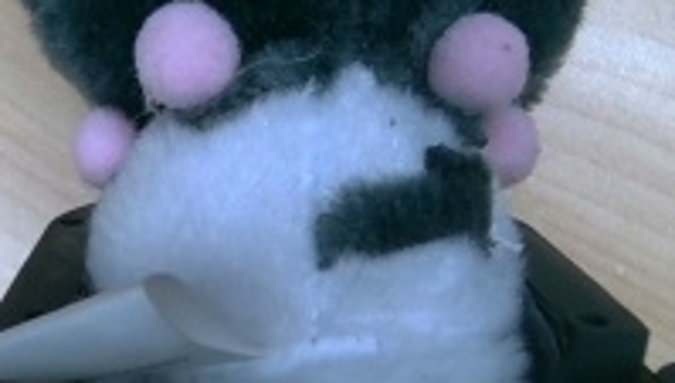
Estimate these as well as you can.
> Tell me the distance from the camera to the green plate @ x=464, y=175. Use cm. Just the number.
Green plate not found
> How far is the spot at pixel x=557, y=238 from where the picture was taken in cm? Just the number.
18.7
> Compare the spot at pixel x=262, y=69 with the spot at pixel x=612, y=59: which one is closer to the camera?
spot at pixel x=262, y=69
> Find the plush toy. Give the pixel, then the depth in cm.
x=303, y=167, 5.8 centimeters
